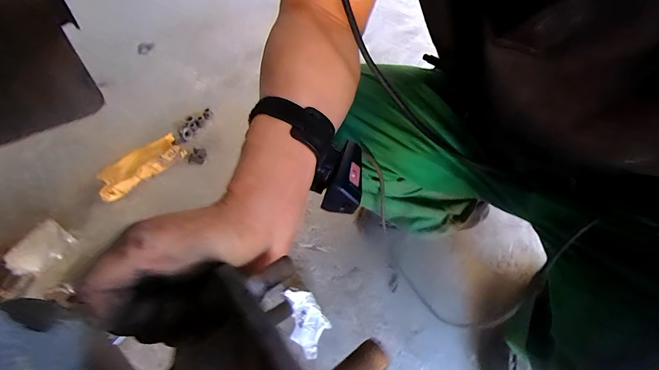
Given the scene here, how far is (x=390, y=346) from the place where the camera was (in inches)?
19.93

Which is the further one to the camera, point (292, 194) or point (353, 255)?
point (353, 255)

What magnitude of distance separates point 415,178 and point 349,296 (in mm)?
255

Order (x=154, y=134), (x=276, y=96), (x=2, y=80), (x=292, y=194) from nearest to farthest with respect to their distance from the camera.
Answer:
(x=292, y=194)
(x=276, y=96)
(x=2, y=80)
(x=154, y=134)

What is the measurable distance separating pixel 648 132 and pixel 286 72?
231mm

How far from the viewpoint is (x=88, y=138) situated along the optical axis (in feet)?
2.524

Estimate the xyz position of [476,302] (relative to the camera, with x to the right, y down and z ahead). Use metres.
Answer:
(0.255, 0.205, 0.552)

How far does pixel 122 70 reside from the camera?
0.889 m

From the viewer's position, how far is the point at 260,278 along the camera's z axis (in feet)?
0.599

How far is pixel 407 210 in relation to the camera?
516 mm

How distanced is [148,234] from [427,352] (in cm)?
47.9

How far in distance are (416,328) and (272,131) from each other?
1.444 ft

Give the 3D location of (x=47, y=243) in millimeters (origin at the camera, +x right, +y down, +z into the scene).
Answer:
(-512, 107, 577)

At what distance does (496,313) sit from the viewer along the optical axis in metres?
0.539

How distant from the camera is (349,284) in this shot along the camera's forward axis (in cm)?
56.8

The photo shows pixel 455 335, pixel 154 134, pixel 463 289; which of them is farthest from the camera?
pixel 154 134

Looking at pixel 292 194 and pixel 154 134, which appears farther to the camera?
pixel 154 134

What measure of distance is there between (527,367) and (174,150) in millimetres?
743

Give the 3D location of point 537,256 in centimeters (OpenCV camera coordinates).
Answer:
(38.5, 13.3, 58.9)

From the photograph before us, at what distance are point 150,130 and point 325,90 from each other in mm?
942

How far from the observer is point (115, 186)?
0.619 meters

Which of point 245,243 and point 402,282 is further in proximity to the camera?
point 402,282

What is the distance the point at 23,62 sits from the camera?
299mm
